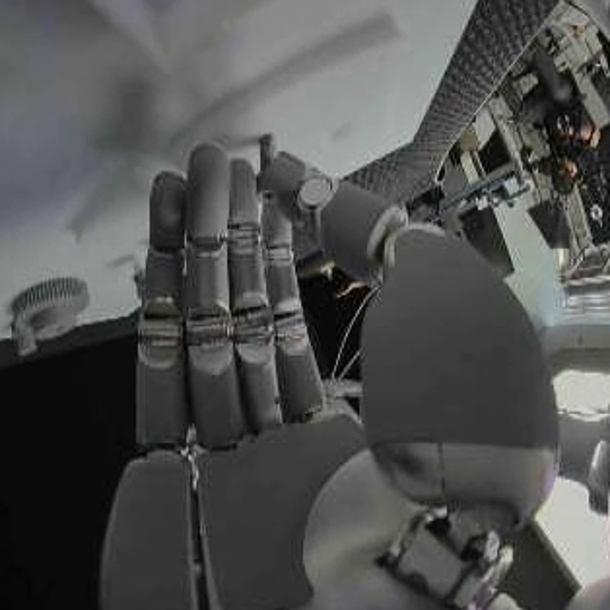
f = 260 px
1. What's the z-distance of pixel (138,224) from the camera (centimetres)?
13.8
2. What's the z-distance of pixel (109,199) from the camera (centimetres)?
10.4
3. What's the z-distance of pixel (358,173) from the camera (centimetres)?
26.9
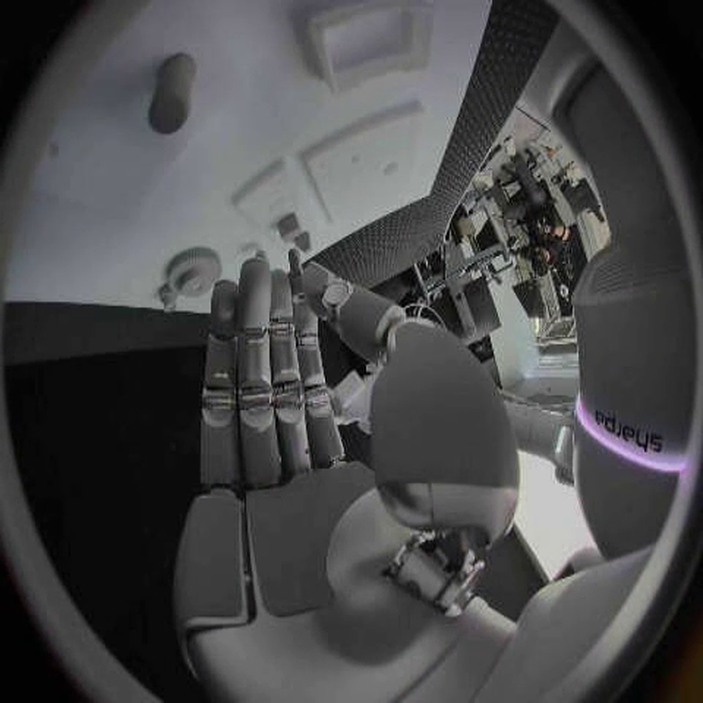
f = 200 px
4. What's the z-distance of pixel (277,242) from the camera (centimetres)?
22.0
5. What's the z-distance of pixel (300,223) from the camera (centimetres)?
20.9
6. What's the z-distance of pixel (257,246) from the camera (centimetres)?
20.8
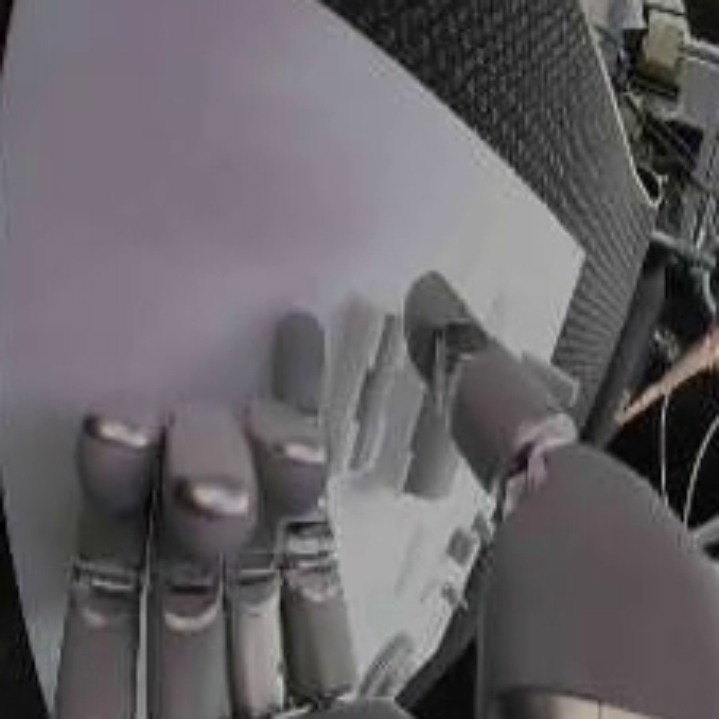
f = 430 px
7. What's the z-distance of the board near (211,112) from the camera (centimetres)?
9.9
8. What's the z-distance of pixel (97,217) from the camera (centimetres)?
8.6
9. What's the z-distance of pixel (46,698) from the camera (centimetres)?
10.0
